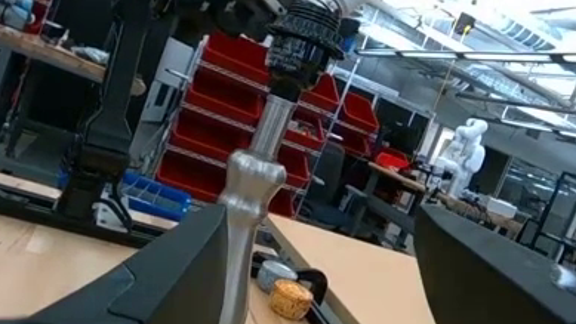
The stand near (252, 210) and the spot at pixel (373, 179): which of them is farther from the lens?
The spot at pixel (373, 179) is the farther one.

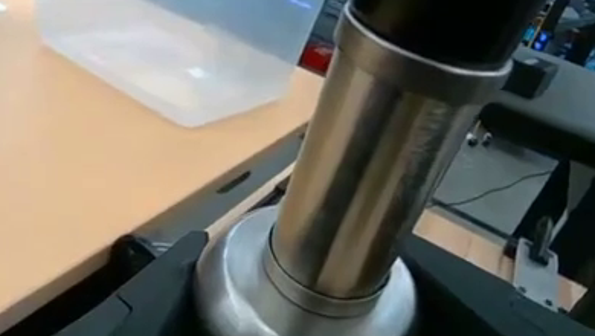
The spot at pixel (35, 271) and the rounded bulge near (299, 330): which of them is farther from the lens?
The spot at pixel (35, 271) is the farther one.

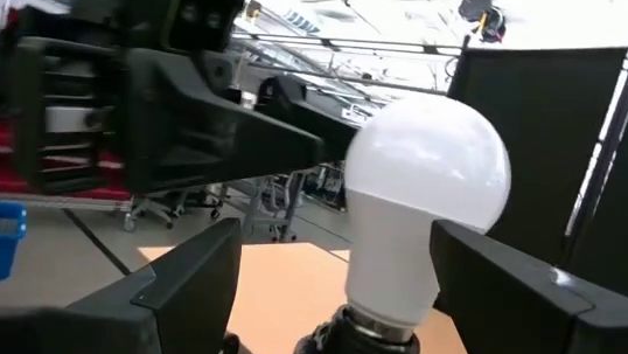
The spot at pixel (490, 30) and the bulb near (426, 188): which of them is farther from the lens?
The spot at pixel (490, 30) is the farther one.

